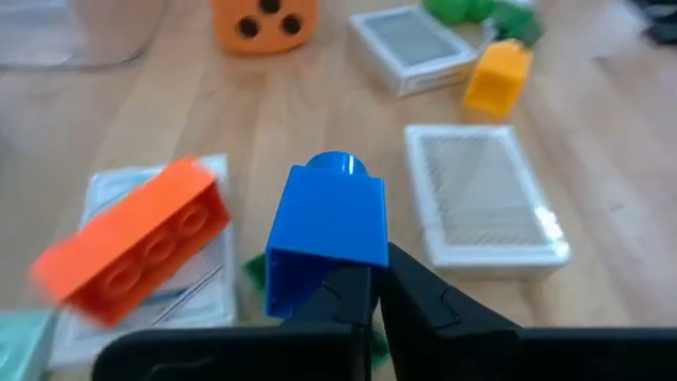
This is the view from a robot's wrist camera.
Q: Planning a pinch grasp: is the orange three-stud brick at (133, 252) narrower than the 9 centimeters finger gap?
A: yes
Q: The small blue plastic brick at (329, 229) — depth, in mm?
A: 97 millimeters or so.
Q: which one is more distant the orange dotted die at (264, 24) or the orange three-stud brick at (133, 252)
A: The orange dotted die.
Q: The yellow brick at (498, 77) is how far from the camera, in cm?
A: Maybe 22.5 centimeters.
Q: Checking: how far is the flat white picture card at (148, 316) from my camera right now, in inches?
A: About 5.2 inches from the camera.
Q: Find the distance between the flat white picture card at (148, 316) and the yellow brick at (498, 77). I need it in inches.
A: Estimated: 9.3 inches.
